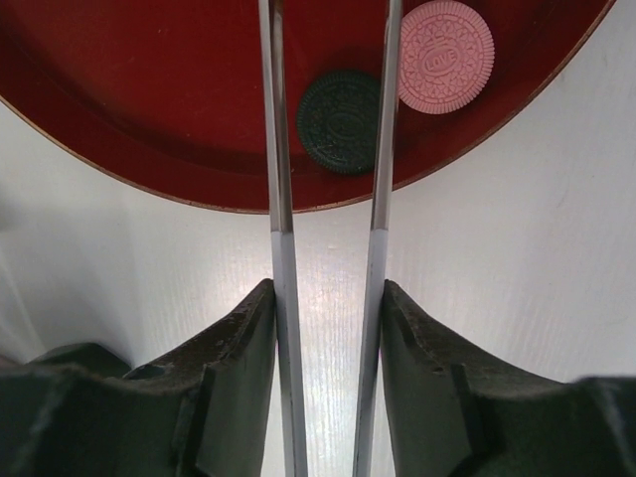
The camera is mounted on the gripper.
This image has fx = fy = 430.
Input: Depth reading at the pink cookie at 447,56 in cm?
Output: It's about 17.6 cm away.
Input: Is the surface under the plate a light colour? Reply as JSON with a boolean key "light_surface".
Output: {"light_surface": true}
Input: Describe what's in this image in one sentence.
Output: A two-fingered gripper with long metal fingers reaches over a dark red plate holding a pink and a dark green round, ridged disc, on a white surface.
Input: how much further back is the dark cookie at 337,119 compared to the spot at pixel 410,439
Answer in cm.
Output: That's about 10.5 cm.
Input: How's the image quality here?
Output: Dim and slightly soft, but readable.
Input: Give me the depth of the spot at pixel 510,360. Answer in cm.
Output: The camera is 25.6 cm from the spot at pixel 510,360.
